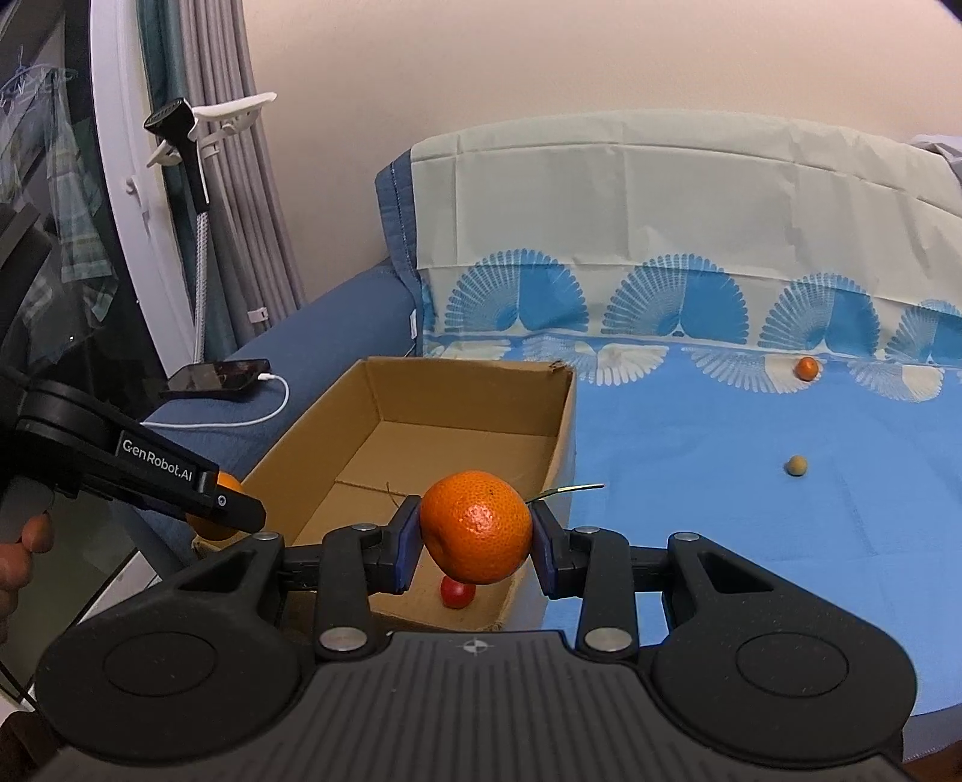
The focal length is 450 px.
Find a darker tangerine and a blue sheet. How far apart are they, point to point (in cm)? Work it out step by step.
Darker tangerine: at (474, 527), depth ≈ 11.8 cm
Blue sheet: at (691, 481), depth ≈ 48.7 cm
Difference in the image plane ≈ 26.2 cm
Depth difference = 48.7 − 11.8 = 36.9 cm
Distance = √(difference in the image plane² + depth difference²) = √(26.2² + 36.9²) = 45.3 cm
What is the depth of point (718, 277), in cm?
68.0
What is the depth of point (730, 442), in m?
0.526
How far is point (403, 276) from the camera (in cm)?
84.6
